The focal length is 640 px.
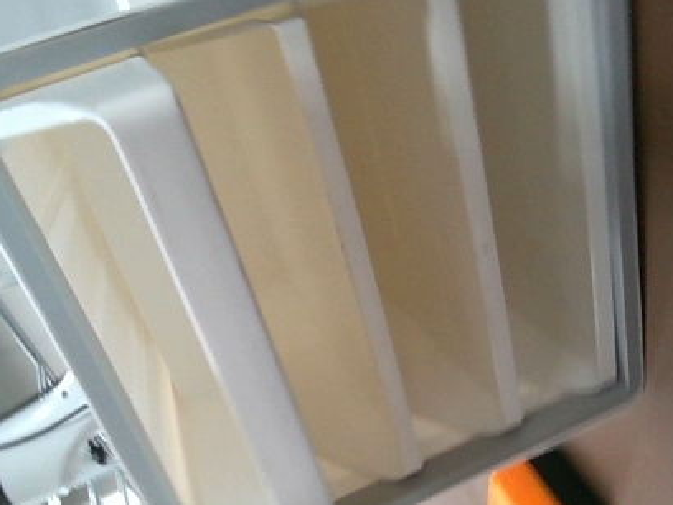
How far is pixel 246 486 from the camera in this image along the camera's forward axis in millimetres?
375

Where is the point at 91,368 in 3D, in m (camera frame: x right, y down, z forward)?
(-0.107, 0.051, 0.277)

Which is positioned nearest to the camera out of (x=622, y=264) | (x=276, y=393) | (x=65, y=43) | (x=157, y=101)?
(x=157, y=101)

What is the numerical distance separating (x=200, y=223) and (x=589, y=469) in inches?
17.96

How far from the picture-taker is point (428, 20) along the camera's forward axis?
294mm

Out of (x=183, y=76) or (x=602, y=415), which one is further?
(x=602, y=415)

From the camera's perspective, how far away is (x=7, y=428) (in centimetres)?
59.4

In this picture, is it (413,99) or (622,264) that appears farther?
(622,264)

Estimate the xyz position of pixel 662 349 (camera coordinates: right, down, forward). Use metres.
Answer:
(0.186, 0.055, 0.356)

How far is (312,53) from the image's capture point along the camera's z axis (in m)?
0.270

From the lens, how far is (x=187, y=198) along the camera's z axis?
0.390 feet

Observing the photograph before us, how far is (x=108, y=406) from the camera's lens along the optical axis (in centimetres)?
28.5

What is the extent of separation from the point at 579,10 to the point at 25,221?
10.30 inches

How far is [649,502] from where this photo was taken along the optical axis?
41.5 centimetres

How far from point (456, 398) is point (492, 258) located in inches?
4.18

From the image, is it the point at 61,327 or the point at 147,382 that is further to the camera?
the point at 147,382

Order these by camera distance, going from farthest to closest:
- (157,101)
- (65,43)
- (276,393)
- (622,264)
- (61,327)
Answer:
(622,264) > (61,327) > (65,43) > (276,393) > (157,101)

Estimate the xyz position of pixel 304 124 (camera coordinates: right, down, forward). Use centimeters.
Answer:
(-1.5, -6.0, 31.0)

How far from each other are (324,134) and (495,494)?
37.3cm

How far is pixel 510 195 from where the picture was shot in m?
0.366

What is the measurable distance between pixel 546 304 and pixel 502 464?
103 mm

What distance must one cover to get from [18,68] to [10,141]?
4.3 cm

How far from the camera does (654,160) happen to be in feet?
1.053
